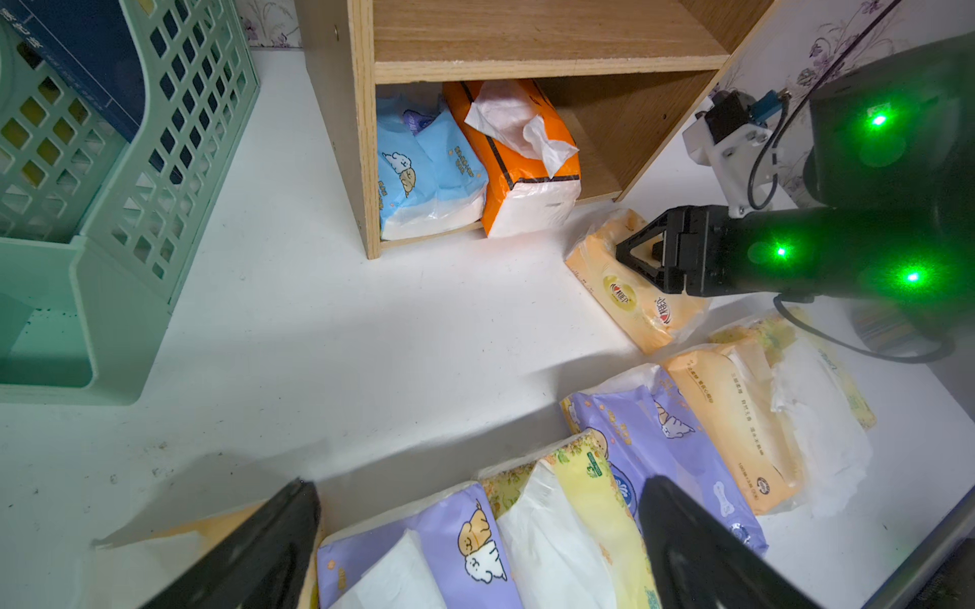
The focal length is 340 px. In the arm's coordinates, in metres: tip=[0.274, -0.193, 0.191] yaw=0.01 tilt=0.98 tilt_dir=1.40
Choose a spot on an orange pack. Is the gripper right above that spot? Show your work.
Orange pack: pixel (519, 180)
Going straight down, the gripper lands at: (429, 495)
Gap right in the image ≈ 0.057 m
Gap up in the image ≈ 0.219 m
Image right, in the arm's axes = (cos(yaw), sin(yaw)) = (cos(0.01), sin(0.01)) = (1.000, 0.010)
Image up, in the arm's axes = (-sin(yaw), cos(yaw)) = (-0.010, 1.000)
Move = gap right × image right + gap up × image up = 0.057 × (1.000, 0.010) + 0.219 × (-0.010, 1.000) = (0.055, 0.220) m
Goal = tip + move = (0.274, -0.193) + (0.055, 0.220) = (0.329, 0.027) m
Distance to move = √(0.055² + 0.220²) = 0.227 m
Lined up (within 0.02 m)? 0.227 ≥ 0.02, so no
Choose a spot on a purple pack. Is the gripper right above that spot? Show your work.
Purple pack: pixel (655, 438)
Going straight down, the gripper lands at: (429, 495)
Gap right in the image ≈ 0.164 m
Gap up in the image ≈ 0.034 m
Image right, in the arm's axes = (cos(yaw), sin(yaw)) = (cos(0.01), sin(0.01)) = (1.000, 0.010)
Image up, in the arm's axes = (-sin(yaw), cos(yaw)) = (-0.010, 1.000)
Move = gap right × image right + gap up × image up = 0.164 × (1.000, 0.010) + 0.034 × (-0.010, 1.000) = (0.164, 0.036) m
Goal = tip + move = (0.274, -0.193) + (0.164, 0.036) = (0.438, -0.157) m
Distance to move = √(0.164² + 0.036²) = 0.168 m
Lined up (within 0.02 m)? 0.168 ≥ 0.02, so no
